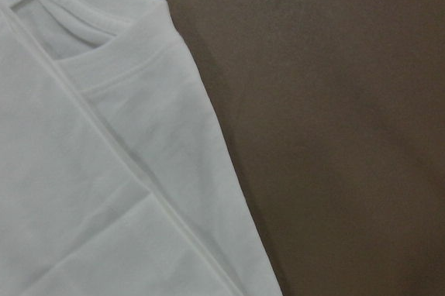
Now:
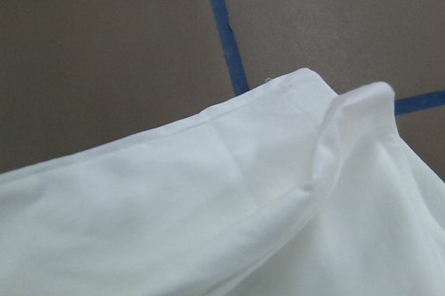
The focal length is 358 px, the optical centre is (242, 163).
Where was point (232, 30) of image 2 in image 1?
out of view
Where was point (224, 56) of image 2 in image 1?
out of view
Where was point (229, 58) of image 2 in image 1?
out of view
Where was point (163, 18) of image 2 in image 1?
out of view
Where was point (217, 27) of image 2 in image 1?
out of view
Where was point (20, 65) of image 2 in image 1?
out of view
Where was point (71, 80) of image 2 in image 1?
out of view
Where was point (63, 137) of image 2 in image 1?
out of view
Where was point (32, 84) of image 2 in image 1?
out of view
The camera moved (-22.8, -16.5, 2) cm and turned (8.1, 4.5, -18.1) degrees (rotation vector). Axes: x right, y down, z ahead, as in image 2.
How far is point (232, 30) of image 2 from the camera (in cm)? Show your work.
Match in image 1: out of view, so can't triangulate
Depth ≈ 24.1 cm
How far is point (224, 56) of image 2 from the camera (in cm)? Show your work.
Match in image 1: out of view, so can't triangulate
Depth ≈ 23.6 cm
